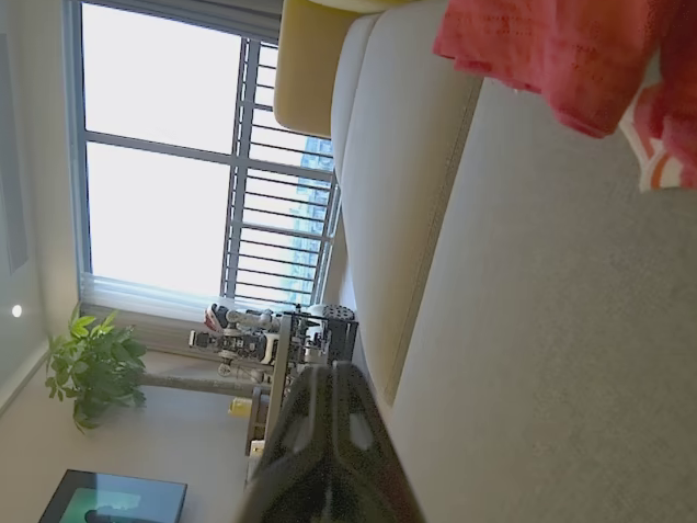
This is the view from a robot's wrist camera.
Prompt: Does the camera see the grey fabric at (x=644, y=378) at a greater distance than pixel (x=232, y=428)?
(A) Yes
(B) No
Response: B

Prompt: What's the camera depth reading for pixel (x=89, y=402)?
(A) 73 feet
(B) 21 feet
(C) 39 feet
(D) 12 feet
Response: D

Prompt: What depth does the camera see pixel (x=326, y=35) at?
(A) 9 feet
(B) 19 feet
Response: A

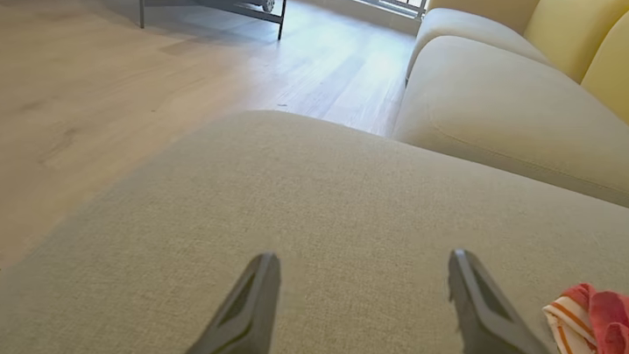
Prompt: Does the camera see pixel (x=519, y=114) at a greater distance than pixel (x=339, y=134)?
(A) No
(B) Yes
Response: B

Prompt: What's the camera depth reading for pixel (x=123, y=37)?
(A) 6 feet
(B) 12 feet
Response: A

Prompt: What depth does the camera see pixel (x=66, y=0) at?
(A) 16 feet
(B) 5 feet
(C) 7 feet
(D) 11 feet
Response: C

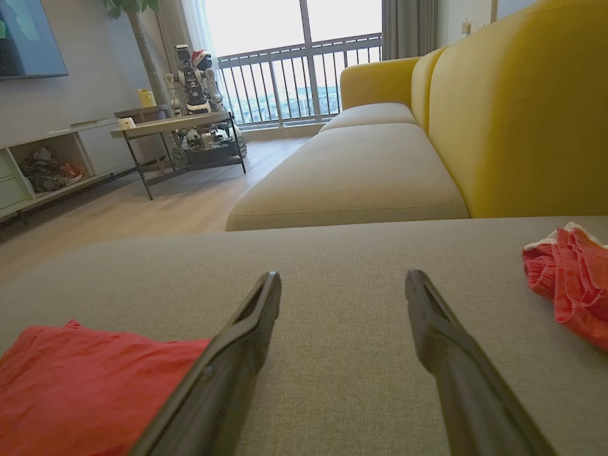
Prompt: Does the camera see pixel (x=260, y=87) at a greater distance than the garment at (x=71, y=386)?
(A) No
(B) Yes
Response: B

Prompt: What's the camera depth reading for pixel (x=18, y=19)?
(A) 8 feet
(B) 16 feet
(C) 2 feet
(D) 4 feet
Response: A

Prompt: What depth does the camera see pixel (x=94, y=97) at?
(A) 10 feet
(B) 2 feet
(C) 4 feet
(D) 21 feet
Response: A

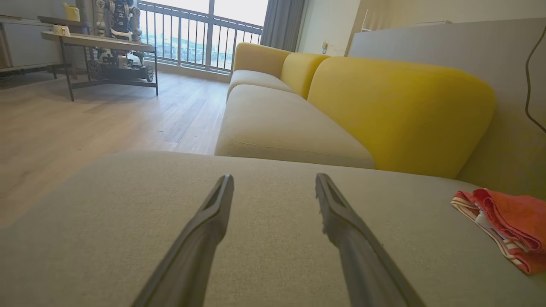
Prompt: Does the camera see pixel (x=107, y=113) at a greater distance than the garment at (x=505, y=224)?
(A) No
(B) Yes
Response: B

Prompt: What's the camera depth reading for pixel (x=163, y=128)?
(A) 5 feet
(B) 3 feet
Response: A

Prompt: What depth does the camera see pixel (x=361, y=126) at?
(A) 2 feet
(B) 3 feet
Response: B

